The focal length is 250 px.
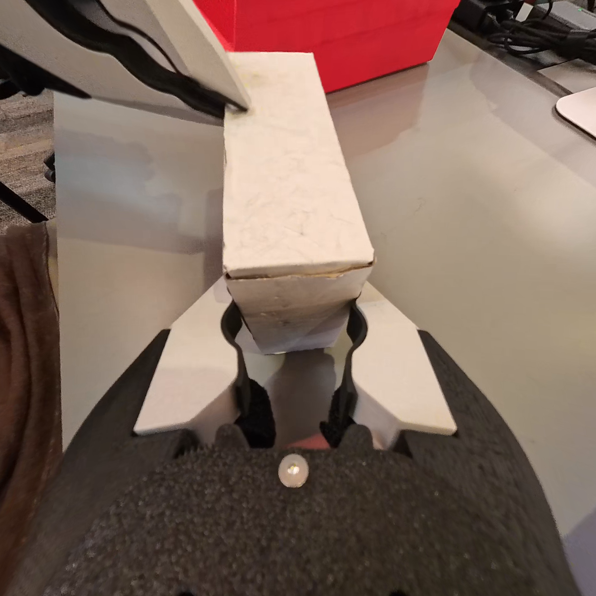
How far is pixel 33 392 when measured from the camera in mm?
207

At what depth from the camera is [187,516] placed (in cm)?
4.4

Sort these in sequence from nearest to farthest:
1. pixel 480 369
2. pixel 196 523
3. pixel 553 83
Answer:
pixel 196 523, pixel 480 369, pixel 553 83

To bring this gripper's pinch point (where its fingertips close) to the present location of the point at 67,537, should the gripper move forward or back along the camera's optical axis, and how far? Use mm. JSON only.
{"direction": "back", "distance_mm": 108}

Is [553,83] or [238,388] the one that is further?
[553,83]

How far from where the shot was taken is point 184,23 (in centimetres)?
9.0

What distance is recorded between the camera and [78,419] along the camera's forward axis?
0.160 meters

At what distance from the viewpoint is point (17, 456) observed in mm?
186

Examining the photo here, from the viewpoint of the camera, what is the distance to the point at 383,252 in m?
0.213

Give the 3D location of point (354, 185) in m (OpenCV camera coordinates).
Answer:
(0.056, -0.112, 0.249)

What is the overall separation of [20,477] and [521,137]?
551mm

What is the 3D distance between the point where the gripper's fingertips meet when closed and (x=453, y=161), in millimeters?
235

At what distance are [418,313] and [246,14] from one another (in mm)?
295

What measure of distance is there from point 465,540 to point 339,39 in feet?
1.281

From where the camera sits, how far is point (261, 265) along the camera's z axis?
0.082 m

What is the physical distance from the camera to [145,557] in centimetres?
3.9

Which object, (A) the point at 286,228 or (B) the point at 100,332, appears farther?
(B) the point at 100,332

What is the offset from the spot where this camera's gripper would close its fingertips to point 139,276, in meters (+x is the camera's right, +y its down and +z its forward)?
(-0.130, -0.002, 0.054)

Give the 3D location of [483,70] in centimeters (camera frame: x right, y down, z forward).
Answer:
(25.1, -30.7, 33.8)

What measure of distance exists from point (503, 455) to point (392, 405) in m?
0.024

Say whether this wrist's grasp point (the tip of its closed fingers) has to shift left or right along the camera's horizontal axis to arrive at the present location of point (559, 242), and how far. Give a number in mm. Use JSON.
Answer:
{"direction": "right", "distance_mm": 225}

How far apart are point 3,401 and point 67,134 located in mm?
288

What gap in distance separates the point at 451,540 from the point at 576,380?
0.203 metres

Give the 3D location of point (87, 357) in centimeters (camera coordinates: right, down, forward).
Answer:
(-14.9, 4.2, 17.7)

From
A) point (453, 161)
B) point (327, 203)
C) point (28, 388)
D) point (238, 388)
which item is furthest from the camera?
point (453, 161)

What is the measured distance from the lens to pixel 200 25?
0.307ft

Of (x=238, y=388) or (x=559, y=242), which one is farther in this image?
(x=559, y=242)
